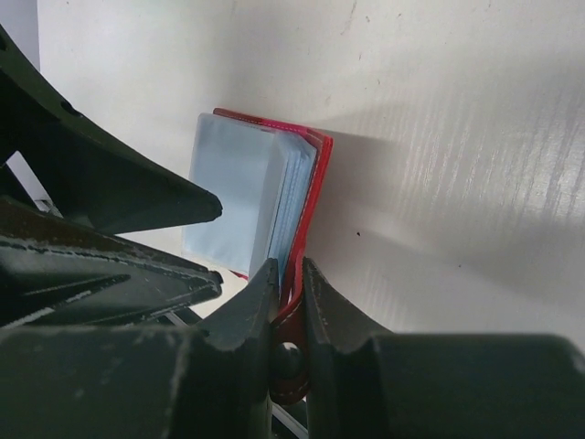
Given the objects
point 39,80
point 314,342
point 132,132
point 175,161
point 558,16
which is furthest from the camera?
point 132,132

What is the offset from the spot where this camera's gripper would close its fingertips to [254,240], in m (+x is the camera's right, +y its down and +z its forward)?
(-0.023, -0.007, 0.075)

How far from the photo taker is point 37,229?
109 millimetres

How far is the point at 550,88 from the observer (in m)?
0.12

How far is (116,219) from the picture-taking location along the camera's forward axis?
0.581ft

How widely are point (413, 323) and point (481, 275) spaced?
0.04 metres

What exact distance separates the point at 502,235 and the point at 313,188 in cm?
7.2

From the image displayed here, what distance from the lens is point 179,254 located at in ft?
0.99

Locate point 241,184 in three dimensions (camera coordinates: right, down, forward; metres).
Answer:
(-0.033, -0.025, 0.227)

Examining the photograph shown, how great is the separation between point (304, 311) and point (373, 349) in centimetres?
7.2

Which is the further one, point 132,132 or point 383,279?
point 132,132

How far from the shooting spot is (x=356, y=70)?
6.57 inches

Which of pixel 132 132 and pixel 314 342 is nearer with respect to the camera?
pixel 314 342

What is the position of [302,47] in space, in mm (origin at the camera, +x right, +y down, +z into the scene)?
(5, -94, 188)

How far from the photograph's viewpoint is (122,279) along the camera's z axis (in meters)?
0.13

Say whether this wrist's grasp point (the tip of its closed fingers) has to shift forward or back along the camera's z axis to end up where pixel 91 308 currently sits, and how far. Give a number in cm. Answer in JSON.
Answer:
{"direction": "back", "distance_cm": 1.8}

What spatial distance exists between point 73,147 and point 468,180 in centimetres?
16.4

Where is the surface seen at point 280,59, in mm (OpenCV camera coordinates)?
(-8, -93, 200)

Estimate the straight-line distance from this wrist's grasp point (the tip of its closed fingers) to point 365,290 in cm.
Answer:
4.6

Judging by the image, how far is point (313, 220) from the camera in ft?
0.64

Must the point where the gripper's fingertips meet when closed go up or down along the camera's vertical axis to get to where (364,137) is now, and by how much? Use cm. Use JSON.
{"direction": "up", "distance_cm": 5.8}

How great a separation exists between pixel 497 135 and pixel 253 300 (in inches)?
4.12

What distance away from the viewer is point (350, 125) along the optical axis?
0.563 feet

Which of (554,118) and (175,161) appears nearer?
(554,118)

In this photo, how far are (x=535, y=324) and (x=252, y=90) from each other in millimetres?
187

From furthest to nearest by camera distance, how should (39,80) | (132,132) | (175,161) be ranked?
(132,132)
(175,161)
(39,80)

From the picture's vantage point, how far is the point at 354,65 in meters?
0.17
